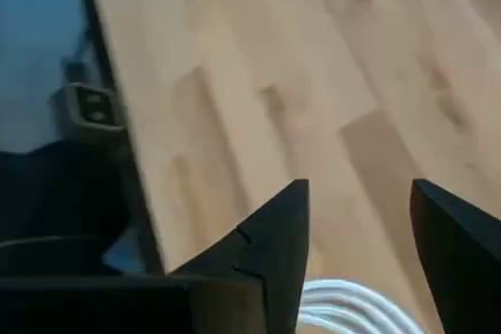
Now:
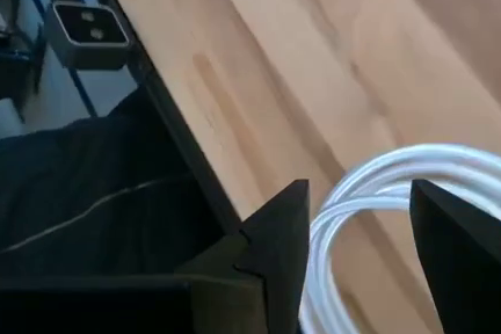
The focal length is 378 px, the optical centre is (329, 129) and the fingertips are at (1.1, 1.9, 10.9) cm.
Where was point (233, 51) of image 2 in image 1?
[212, 165]
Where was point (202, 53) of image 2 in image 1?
[184, 157]
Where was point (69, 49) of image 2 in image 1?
[71, 124]
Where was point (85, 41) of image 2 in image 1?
[87, 120]
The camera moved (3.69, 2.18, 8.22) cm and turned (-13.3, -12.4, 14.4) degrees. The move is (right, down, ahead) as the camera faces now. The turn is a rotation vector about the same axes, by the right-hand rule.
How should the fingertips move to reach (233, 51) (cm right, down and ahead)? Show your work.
Match in image 1: (212, 165)
Lens distortion: small
With the camera's turn undone = (212, 165) rotated by (13.3, 12.4, -14.4) degrees = (298, 95)
Disparity in x = 298 − 233 = 65 px
Pixels from centre = 298 − 329 = -31 px
Depth = (focal length × move right − pixels from centre × move ahead) / disparity = (378 × 3.69 − (-31) × 8.22) / 65 = (1394.82 − (-254.82)) / 65 = 1649.64 / 65 = 25.4 cm
Right of the camera = (x − centre x) × depth / focal length = (233 − 329) × 25.4 / 378 = -6.5 cm
Down from the camera = (y − centre y) × depth / focal length = (51 − 129) × 25.4 / 378 = -5.2 cm
Offset = (right, down, depth) − fingertips = (-6.5, -5.2, 25.4) − (1.1, 1.9, 10.9) = (-7.6, -7.1, 14.5) cm
Would the fingertips close on that exact spot? no
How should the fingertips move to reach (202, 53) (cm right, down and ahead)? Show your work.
Match in image 1: (184, 157)
Lens distortion: small
With the camera's turn undone = (184, 157) rotated by (13.3, 12.4, -14.4) degrees = (271, 94)
Disparity in x = 271 − 202 = 69 px
Pixels from centre = 271 − 329 = -58 px
Depth = (focal length × move right − pixels from centre × move ahead) / disparity = (378 × 3.69 − (-58) × 8.22) / 69 = (1394.82 − (-476.76)) / 69 = 1871.58 / 69 = 27.1 cm
Right of the camera = (x − centre x) × depth / focal length = (202 − 329) × 27.1 / 378 = -9.1 cm
Down from the camera = (y − centre y) × depth / focal length = (53 − 129) × 27.1 / 378 = -5.4 cm
Offset = (right, down, depth) − fingertips = (-9.1, -5.4, 27.1) − (1.1, 1.9, 10.9) = (-10.2, -7.3, 16.2) cm
Would the fingertips close on that exact spot? no
